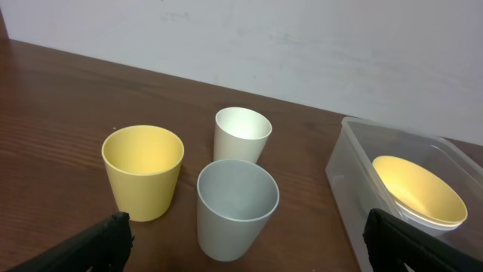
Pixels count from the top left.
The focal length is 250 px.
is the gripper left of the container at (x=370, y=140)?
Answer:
yes
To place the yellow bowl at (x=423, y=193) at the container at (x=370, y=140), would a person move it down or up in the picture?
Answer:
up
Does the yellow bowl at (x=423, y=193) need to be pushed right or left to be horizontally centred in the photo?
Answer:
left
